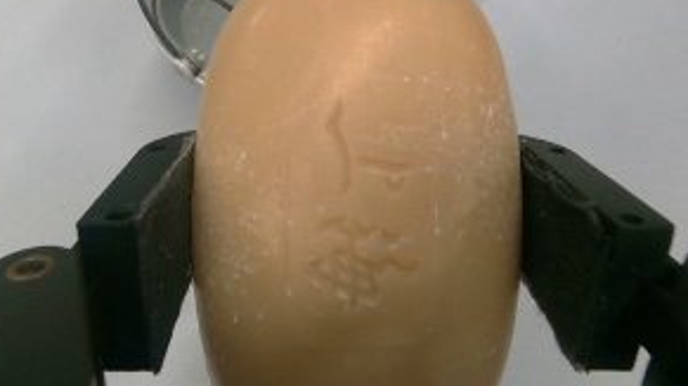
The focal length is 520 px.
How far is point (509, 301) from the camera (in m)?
0.09
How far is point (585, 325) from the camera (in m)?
0.08
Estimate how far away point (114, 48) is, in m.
0.22
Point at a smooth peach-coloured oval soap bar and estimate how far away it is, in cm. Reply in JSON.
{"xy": [358, 183], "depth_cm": 7.8}
